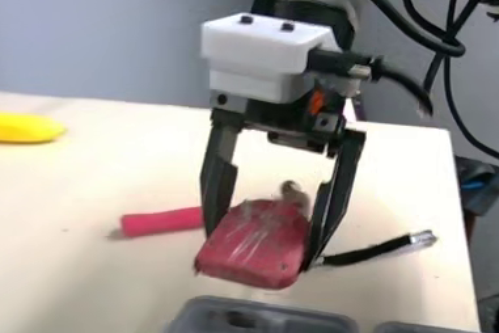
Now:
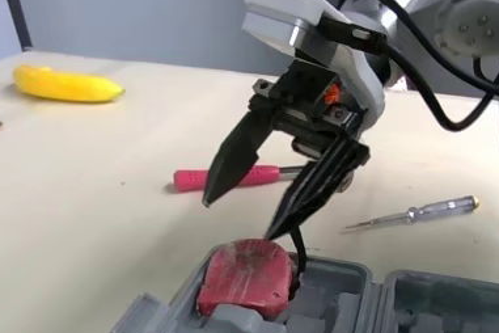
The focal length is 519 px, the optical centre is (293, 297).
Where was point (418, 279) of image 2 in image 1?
[407, 332]
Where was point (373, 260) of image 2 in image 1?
[353, 306]
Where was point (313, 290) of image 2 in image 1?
out of view
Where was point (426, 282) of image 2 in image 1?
out of view
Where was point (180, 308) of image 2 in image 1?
out of view
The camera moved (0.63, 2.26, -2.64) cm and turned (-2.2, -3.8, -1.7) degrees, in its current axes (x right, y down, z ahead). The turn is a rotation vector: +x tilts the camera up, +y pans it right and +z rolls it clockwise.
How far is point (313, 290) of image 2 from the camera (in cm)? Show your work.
Same point in image 1: out of view, so can't triangulate
Depth ~ 35.2 cm
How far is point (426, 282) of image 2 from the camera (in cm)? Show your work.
Same point in image 1: out of view, so can't triangulate
Depth ~ 34.6 cm
